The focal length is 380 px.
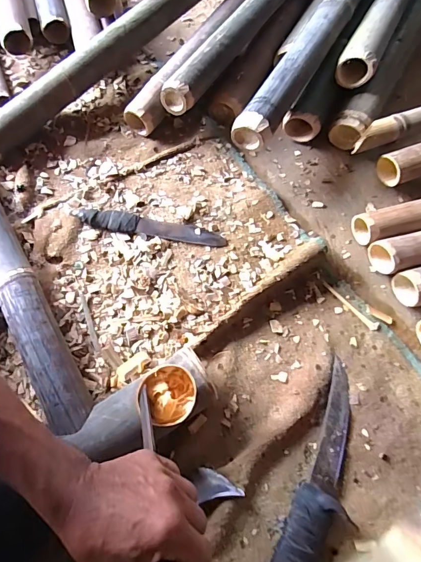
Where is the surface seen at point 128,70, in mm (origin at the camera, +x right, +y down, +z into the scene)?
(-185, -477, 770)

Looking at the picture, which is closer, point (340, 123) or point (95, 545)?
point (95, 545)

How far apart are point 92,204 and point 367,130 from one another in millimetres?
506

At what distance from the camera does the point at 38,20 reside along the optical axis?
732mm

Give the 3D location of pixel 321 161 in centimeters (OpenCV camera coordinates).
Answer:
(20.7, -23.8, 74.5)

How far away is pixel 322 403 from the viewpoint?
589mm

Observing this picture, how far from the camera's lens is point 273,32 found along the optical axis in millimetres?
749

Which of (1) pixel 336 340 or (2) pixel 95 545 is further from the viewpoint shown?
(1) pixel 336 340

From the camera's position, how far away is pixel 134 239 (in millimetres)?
633

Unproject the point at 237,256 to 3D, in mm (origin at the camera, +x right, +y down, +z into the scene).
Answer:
(39, -50, 655)

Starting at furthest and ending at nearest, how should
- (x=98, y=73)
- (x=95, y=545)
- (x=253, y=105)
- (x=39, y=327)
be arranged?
(x=98, y=73) > (x=253, y=105) > (x=39, y=327) > (x=95, y=545)

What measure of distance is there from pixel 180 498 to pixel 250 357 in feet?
0.88

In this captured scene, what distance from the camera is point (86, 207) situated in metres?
0.65

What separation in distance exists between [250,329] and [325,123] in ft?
1.43

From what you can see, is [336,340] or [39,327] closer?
[39,327]

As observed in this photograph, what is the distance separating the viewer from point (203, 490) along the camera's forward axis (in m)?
0.53

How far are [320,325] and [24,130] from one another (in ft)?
2.03

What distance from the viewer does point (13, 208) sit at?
2.016 ft

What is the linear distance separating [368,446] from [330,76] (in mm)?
620

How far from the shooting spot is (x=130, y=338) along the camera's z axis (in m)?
0.59

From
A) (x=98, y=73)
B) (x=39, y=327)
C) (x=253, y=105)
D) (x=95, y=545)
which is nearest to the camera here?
(x=95, y=545)

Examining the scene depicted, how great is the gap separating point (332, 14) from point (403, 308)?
0.54 meters

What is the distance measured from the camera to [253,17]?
27.42 inches
